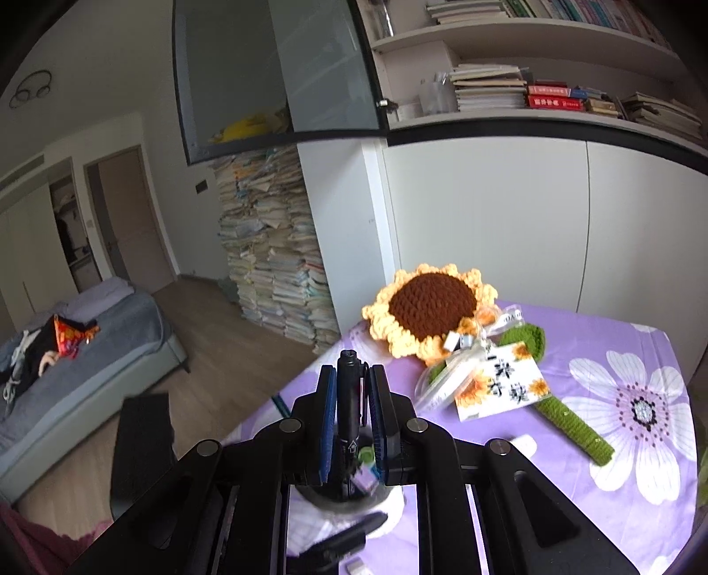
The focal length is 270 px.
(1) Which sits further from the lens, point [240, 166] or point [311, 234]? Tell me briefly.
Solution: Between point [311, 234] and point [240, 166], the greater distance from the camera belongs to point [240, 166].
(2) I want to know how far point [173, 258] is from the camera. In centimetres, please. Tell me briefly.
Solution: Point [173, 258] appears at a camera distance of 314.0 cm.
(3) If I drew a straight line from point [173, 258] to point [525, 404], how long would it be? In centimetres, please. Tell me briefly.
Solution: A straight line from point [173, 258] to point [525, 404] would be 399.5 cm long.
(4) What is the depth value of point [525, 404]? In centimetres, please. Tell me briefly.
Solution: The camera sees point [525, 404] at a depth of 22.7 cm.
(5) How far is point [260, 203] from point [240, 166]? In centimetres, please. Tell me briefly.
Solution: Measured point to point, point [260, 203] and point [240, 166] are 26.3 cm apart.
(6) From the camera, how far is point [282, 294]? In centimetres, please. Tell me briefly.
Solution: Seen from the camera, point [282, 294] lies at a depth of 129.2 cm.
